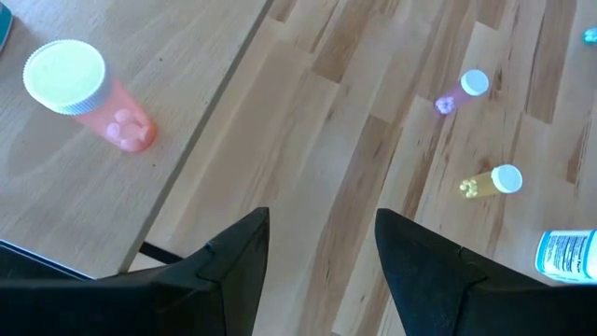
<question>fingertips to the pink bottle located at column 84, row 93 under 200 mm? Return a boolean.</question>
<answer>True</answer>
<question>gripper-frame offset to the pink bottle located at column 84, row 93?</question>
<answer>86 mm to the left, then 45 mm up, then 11 mm forward</answer>
